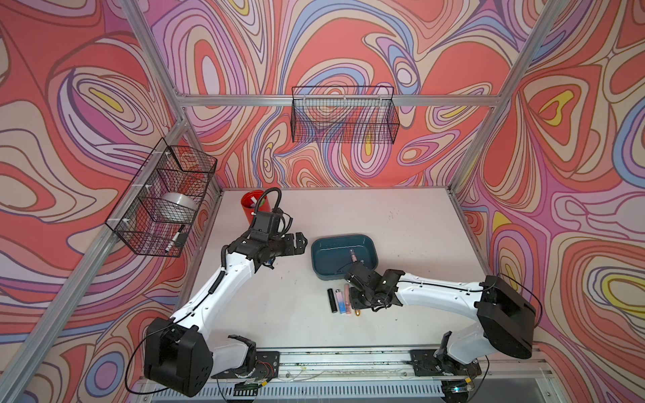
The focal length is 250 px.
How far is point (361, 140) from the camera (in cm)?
108.3
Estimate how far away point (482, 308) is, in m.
0.443
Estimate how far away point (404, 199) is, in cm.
121.1
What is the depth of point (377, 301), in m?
0.624
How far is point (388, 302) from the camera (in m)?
0.596
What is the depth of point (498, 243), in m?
0.953
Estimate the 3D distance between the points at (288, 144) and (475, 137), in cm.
80.1
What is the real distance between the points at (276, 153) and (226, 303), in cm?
76.8
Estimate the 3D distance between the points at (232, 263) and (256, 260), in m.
0.054
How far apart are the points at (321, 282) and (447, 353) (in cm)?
44.4
